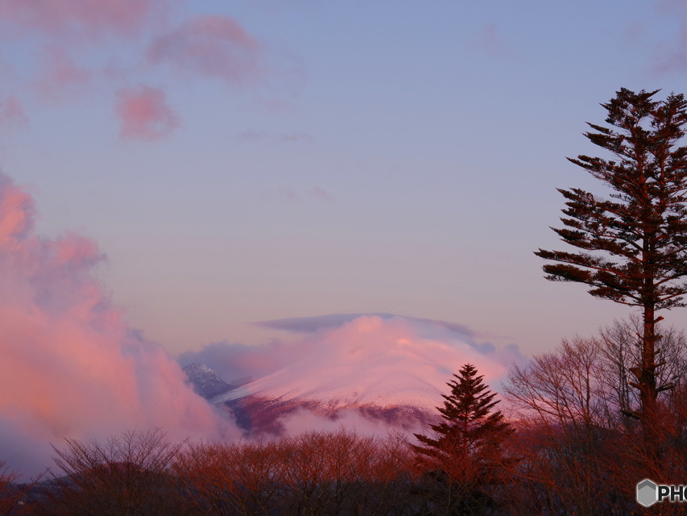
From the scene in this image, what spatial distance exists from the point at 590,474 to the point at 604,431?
1012cm

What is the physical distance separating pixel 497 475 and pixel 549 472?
10150 millimetres

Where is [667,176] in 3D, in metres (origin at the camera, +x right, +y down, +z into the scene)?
(17.73, -4.48, 43.12)

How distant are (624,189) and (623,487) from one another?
671 inches

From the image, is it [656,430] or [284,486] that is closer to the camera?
[656,430]

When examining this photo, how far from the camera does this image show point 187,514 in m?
44.6

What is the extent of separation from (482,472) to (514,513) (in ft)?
37.9

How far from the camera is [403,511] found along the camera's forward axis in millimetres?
51287

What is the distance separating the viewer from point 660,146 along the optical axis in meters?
43.1

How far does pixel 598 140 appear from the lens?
147 feet

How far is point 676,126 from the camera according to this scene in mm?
43039

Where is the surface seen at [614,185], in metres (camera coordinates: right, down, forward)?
(15.12, -4.07, 44.06)

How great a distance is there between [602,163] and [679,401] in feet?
44.5

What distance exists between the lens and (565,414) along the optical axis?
51025 mm

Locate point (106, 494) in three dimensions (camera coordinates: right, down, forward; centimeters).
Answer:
(-1281, 1280, 4347)

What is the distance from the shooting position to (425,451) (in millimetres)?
64713

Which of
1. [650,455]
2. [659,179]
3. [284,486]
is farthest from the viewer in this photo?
[284,486]

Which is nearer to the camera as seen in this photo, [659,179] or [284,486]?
[659,179]

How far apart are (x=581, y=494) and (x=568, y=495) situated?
2.49m

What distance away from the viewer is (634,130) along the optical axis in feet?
144

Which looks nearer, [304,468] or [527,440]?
[304,468]

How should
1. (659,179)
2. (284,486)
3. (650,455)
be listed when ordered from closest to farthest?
1. (650,455)
2. (659,179)
3. (284,486)

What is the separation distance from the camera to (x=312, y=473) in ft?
157
